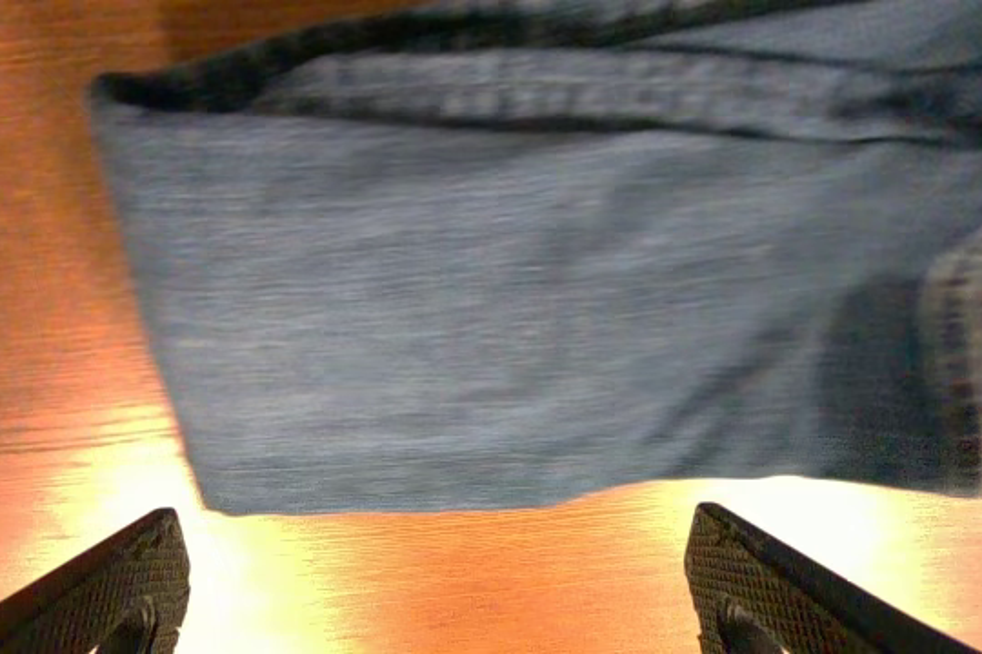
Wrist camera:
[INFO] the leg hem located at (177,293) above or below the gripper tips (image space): above
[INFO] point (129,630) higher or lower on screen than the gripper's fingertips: lower
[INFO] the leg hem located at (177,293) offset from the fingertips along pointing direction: 13 cm
